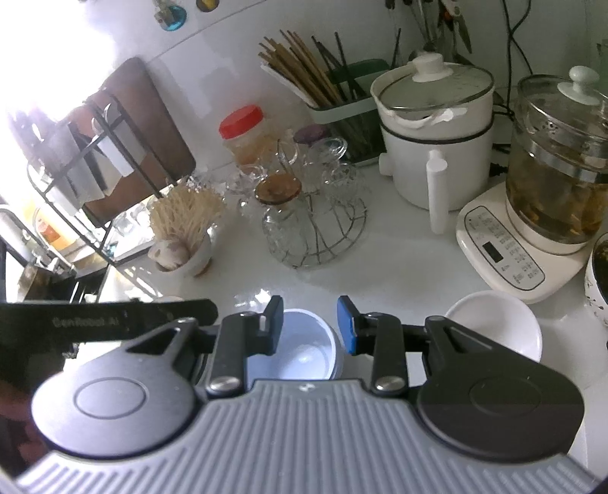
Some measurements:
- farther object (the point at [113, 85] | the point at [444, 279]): point at [113, 85]
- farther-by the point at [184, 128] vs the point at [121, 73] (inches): 5.2
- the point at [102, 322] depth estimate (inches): 4.0
